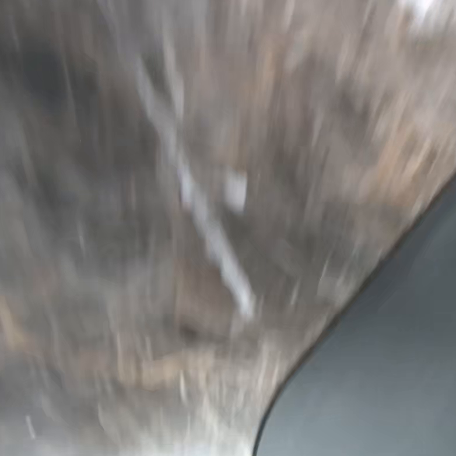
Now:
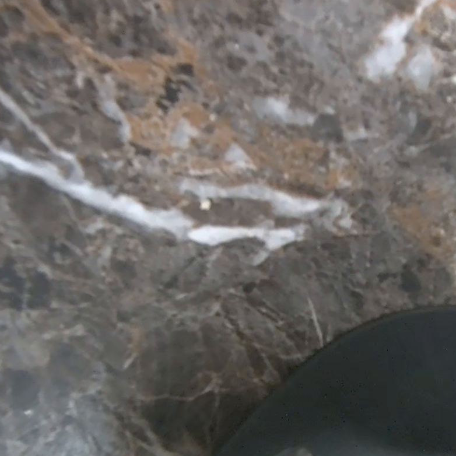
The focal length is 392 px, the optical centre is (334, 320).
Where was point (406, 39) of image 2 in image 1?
out of view
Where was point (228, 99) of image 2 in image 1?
out of view
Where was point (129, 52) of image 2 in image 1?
out of view
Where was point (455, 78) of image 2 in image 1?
out of view
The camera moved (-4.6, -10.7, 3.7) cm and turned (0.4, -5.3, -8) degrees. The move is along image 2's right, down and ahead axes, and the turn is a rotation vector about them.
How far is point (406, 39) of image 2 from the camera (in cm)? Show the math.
Same point in image 1: out of view, so can't triangulate
Estimated depth ≈ 9.6 cm
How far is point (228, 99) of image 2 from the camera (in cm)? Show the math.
Same point in image 1: out of view, so can't triangulate
Estimated depth ≈ 8.9 cm
